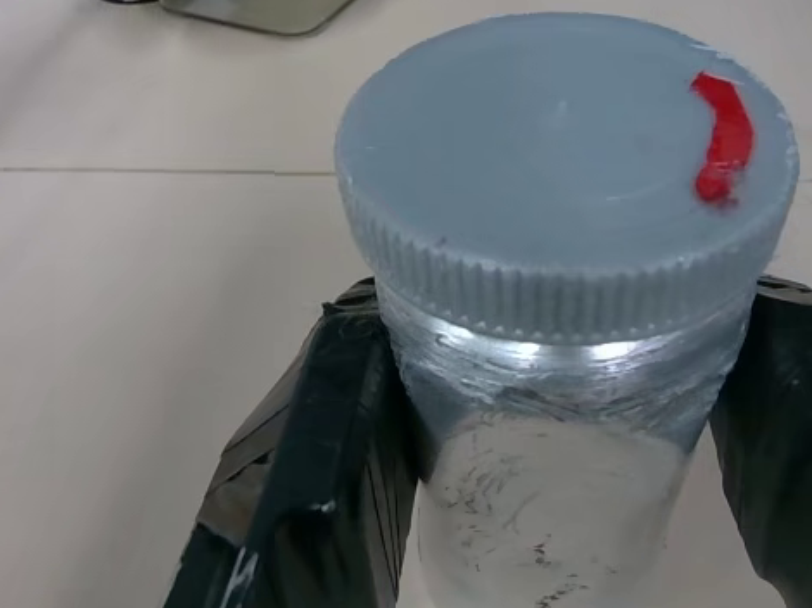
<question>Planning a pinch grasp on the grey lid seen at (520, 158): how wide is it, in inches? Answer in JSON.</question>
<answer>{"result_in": 1.6}</answer>
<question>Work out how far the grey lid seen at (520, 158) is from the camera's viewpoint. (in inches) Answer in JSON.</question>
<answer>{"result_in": 2.4}</answer>
